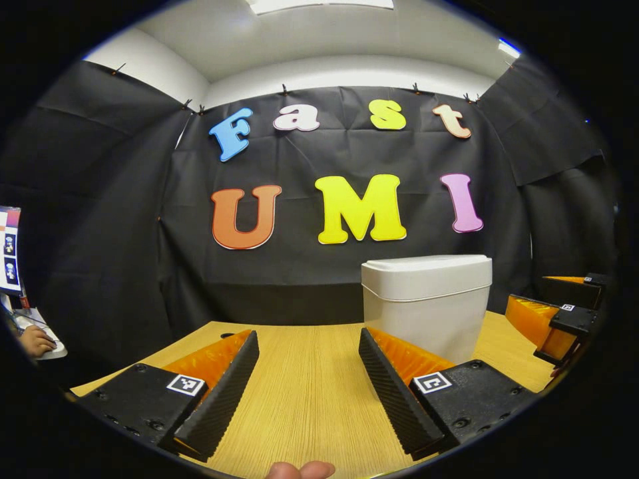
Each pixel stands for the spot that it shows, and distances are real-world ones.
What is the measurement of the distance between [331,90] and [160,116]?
0.897 meters

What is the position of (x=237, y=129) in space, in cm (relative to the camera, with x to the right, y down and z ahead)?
(-39.3, -61.3, 85.1)

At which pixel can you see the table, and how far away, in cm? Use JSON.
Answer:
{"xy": [307, 399], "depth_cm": 28.4}

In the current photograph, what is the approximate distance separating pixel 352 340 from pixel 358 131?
3.121 feet

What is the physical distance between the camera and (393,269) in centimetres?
25.0

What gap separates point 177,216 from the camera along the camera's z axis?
73.8 centimetres

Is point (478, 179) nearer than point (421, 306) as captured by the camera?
No

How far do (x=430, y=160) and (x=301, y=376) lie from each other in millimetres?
1005

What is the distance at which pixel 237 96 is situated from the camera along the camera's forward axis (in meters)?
0.881

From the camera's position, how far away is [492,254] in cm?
70.5

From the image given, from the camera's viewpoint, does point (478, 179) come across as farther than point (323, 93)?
No

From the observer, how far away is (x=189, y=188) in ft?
2.552

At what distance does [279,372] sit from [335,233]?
564mm

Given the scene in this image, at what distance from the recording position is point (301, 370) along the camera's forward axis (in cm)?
39.9

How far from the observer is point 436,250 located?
0.738 m

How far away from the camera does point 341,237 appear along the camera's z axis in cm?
78.7

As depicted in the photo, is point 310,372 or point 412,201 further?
point 412,201

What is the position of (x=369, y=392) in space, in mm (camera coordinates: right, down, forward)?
(100, 332, 300)
